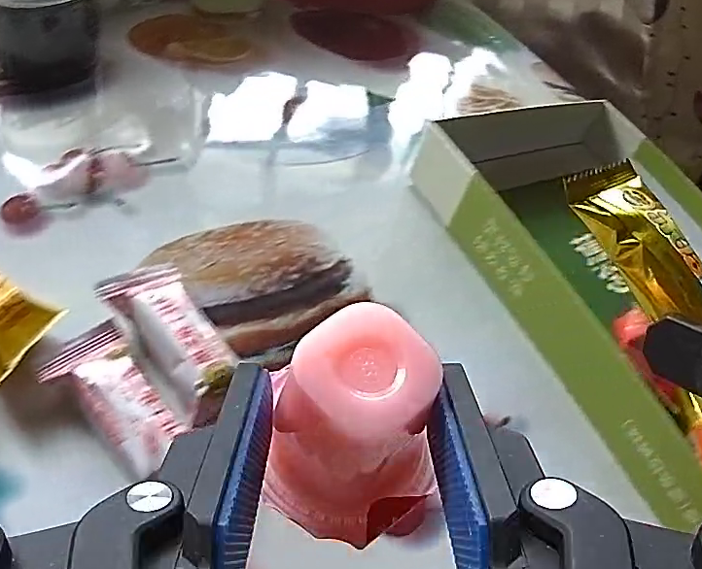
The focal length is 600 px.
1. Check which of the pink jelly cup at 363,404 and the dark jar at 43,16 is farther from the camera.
dark jar
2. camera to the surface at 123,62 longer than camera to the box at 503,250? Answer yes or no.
yes
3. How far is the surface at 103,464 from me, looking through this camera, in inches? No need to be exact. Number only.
7
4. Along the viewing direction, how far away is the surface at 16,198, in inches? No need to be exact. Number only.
9
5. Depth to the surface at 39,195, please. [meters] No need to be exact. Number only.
0.24
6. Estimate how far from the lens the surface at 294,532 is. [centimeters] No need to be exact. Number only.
18
